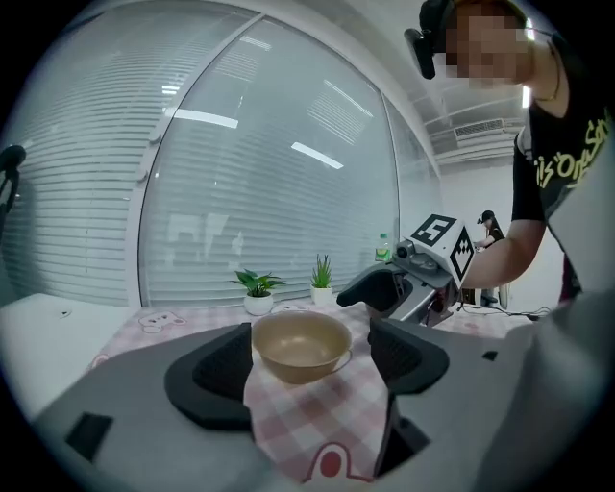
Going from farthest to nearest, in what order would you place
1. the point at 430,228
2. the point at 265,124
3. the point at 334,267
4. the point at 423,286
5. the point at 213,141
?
the point at 334,267 > the point at 265,124 > the point at 213,141 > the point at 430,228 > the point at 423,286

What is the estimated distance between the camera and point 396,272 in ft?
0.649

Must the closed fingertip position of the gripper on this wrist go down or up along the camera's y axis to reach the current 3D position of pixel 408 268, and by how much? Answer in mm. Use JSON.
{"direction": "up", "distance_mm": 24}

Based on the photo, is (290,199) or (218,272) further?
(290,199)

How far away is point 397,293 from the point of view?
21.2 cm

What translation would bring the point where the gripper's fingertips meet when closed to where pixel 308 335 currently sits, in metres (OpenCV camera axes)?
(-0.010, 0.072, 0.078)

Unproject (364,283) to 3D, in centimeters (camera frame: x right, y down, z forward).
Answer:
(8.5, 5.7, 21.6)

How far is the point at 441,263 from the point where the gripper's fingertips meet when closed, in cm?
15.5

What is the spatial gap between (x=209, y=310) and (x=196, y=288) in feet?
0.225

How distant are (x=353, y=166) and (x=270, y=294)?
61.1 centimetres

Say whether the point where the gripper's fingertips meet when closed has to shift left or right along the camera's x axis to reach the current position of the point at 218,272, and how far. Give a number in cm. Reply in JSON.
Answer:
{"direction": "left", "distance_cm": 23.6}

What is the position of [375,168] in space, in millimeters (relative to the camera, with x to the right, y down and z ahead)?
(349, -426, 687)

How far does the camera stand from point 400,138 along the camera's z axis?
935 millimetres

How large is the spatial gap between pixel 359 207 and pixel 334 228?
0.187 m

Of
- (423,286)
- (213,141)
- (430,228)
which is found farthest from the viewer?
(213,141)

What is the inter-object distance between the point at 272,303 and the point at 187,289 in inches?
8.27

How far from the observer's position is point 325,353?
16.6 cm

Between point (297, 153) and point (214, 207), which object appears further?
point (297, 153)

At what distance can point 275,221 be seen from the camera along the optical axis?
1.331 ft

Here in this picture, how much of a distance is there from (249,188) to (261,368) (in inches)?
15.34

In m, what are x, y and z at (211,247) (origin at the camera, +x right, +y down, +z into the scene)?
(-0.238, 0.000, 0.312)

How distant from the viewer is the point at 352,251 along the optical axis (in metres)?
0.603

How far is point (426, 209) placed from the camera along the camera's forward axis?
1.261 m

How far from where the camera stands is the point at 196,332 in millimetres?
186

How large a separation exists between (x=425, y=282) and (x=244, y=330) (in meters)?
0.194

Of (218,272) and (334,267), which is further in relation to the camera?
(334,267)

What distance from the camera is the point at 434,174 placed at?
173.7 centimetres
